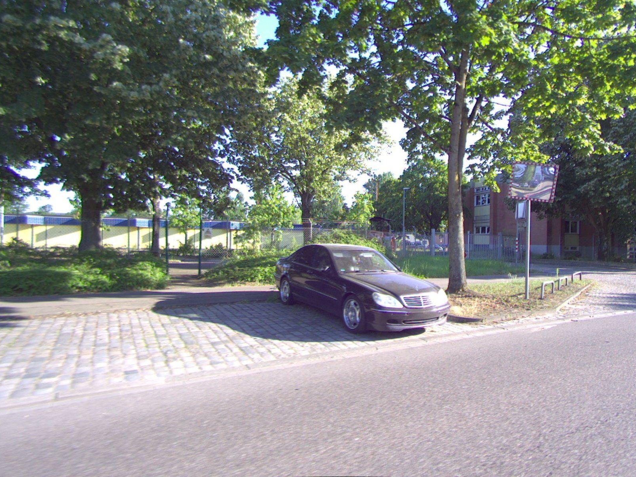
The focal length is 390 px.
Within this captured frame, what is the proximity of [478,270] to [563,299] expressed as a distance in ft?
22.6

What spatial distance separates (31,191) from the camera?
948 inches

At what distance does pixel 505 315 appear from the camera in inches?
317

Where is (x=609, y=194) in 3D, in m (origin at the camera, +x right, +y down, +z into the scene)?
(20.35, -2.97, 25.96)

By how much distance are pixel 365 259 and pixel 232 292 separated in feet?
13.1

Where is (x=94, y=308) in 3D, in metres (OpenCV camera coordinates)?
(-4.46, 1.35, 8.17)

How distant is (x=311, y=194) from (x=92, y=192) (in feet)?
28.0

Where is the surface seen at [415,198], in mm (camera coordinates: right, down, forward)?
(12605, -4891, 49412)

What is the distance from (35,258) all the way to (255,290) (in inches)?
240

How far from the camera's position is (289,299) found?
932cm

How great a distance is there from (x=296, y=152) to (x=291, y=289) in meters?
8.85

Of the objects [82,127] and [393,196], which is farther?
[393,196]

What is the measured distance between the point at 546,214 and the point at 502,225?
19.1 feet

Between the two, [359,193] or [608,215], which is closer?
[608,215]

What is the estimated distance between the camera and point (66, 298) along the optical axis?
29.4 feet

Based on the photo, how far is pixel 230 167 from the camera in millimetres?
18159

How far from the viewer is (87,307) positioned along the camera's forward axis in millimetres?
8183

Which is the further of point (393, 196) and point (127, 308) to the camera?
point (393, 196)

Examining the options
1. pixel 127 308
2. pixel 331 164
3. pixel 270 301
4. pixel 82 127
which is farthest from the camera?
pixel 331 164

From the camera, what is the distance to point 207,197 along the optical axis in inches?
686

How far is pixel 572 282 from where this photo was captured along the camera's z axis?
13.2 m

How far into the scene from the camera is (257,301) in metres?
9.30

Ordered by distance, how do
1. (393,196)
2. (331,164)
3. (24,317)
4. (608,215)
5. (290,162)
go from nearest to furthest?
(24,317)
(331,164)
(290,162)
(608,215)
(393,196)
